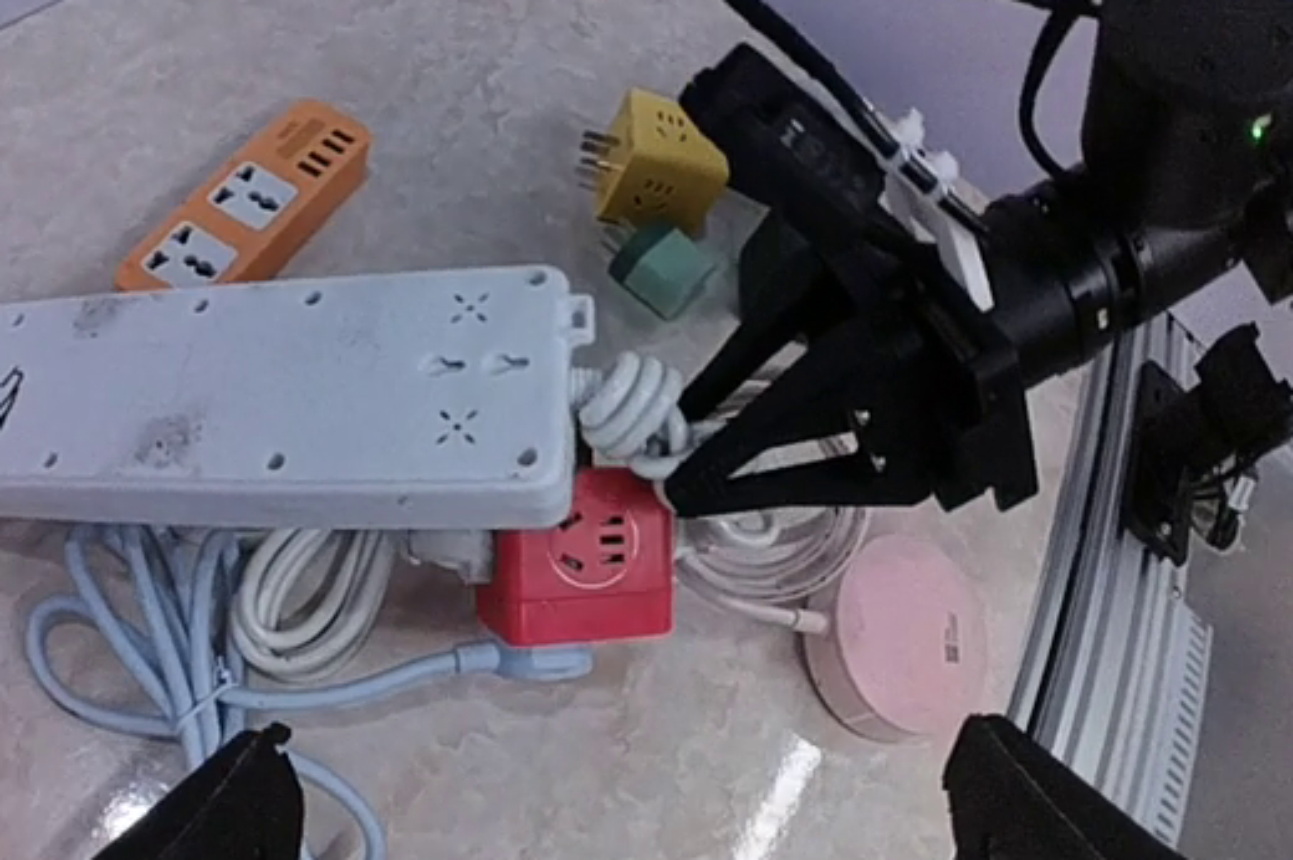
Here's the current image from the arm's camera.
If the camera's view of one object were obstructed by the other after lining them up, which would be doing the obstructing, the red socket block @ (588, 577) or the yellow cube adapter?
The red socket block.
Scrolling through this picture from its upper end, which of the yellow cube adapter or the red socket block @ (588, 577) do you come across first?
The yellow cube adapter.
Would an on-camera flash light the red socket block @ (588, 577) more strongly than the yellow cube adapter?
Yes.
